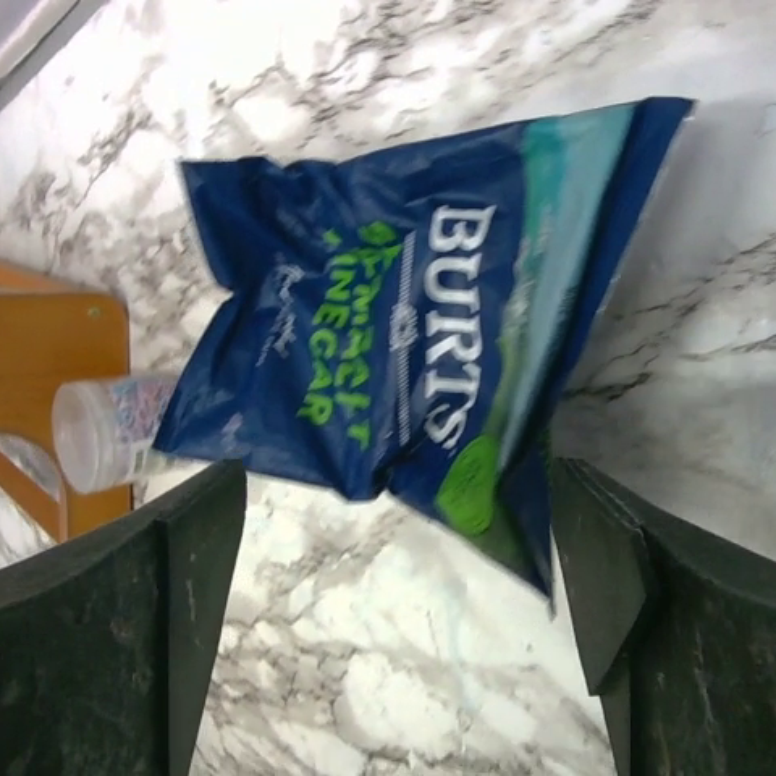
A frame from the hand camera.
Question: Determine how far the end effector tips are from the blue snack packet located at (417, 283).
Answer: 0.071 m

